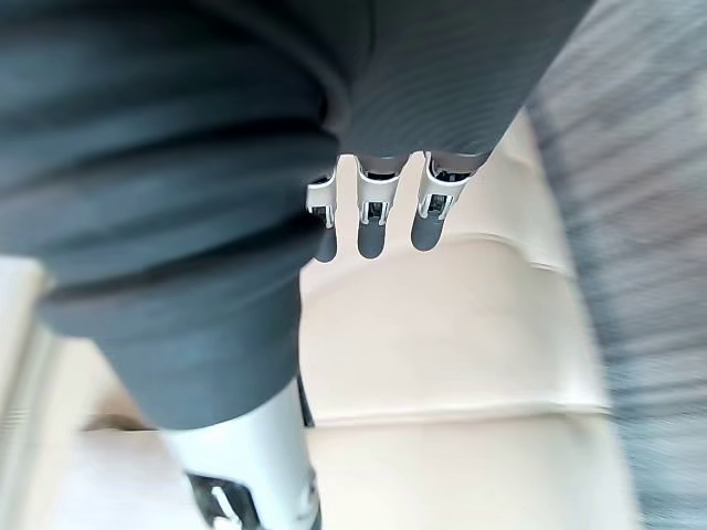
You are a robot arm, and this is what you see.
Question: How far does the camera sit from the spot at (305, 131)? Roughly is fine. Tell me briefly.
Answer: About 5 centimeters from the camera.

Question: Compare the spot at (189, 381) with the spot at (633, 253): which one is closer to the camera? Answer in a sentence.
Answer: It's the spot at (189, 381).

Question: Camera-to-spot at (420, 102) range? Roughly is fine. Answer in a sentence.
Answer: The spot at (420, 102) sits about 7 centimeters away.

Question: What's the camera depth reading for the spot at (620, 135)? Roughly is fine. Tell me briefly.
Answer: Approximately 53 centimeters.

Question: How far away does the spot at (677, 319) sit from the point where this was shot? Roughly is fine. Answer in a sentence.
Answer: It's 44 centimeters away.

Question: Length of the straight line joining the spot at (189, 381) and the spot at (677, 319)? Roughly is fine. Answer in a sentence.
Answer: My estimate is 61 centimeters.

